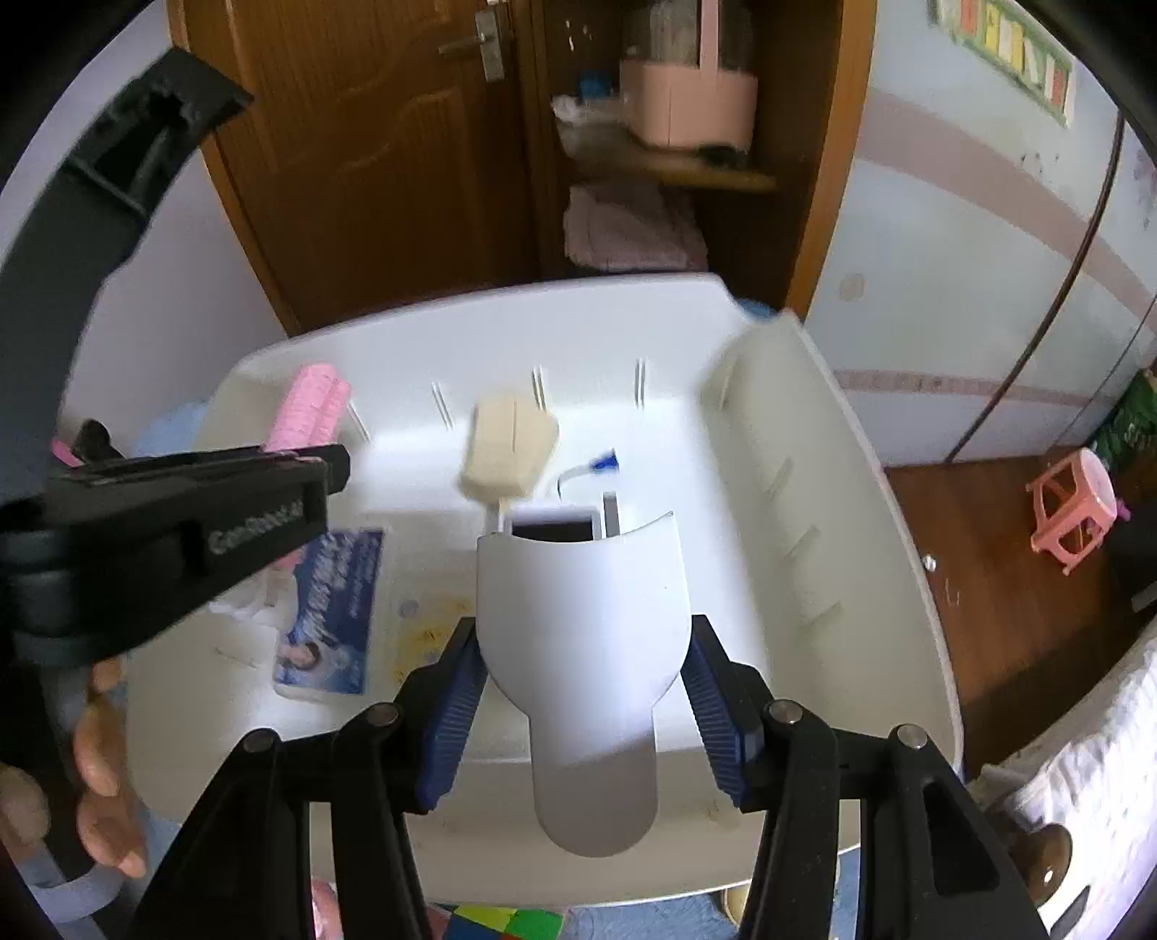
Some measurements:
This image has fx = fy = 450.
**If a tool sweeps the cream block at <510, 451> rightward in the camera image, does the cream block at <510, 451> get closer to the card at <330, 615>?
(A) no
(B) yes**
A

**When passing the cream block at <510, 451> over to the card at <330, 615>, does the object travel leftward in the photo?
(A) yes
(B) no**
A

